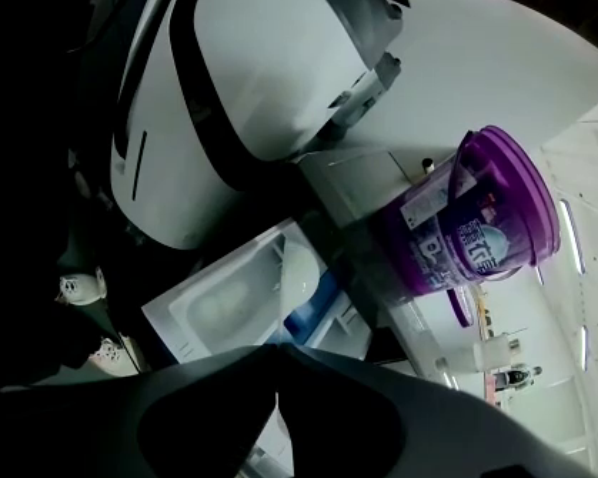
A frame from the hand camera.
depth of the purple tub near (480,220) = 0.173 m
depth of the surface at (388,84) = 0.922 m
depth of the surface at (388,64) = 0.782 m
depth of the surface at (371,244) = 0.220 m
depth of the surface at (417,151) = 1.264 m
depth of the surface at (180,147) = 0.391 m
